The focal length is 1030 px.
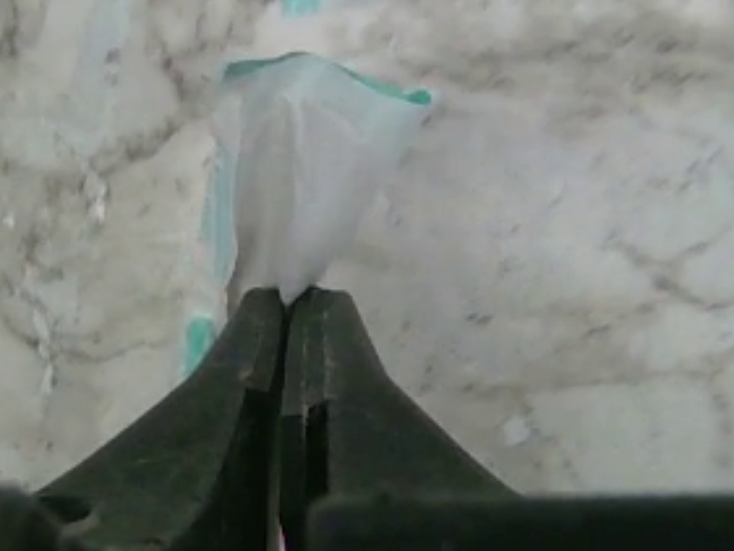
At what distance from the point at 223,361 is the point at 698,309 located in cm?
13.4

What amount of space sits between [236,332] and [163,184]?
0.088 meters

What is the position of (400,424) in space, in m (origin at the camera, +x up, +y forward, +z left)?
(-0.013, 0.095, -0.003)

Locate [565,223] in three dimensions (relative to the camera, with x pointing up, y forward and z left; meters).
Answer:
(0.011, 0.211, -0.040)

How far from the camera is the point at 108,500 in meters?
0.077

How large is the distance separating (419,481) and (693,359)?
15.4 centimetres

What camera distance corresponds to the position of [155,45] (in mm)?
196

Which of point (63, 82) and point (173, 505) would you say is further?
point (63, 82)

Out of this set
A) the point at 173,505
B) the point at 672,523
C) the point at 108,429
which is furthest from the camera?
the point at 108,429

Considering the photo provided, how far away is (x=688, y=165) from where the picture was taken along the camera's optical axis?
0.683 ft

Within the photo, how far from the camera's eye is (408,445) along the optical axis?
0.296 ft

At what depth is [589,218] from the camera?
21.1 cm

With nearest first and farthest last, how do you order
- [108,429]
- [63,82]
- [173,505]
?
[173,505] < [63,82] < [108,429]

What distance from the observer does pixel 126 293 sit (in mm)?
211

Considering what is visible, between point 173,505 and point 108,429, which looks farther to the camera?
point 108,429

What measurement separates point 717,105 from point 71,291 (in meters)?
0.136

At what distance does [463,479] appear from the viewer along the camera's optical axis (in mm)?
83

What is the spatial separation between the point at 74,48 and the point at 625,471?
145mm

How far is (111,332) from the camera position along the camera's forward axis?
0.699 ft

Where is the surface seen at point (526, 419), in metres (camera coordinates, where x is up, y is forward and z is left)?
(-0.030, 0.223, -0.034)

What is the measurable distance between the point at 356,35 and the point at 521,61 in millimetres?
33

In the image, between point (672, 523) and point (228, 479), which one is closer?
point (672, 523)

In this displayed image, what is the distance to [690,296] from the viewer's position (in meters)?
0.217
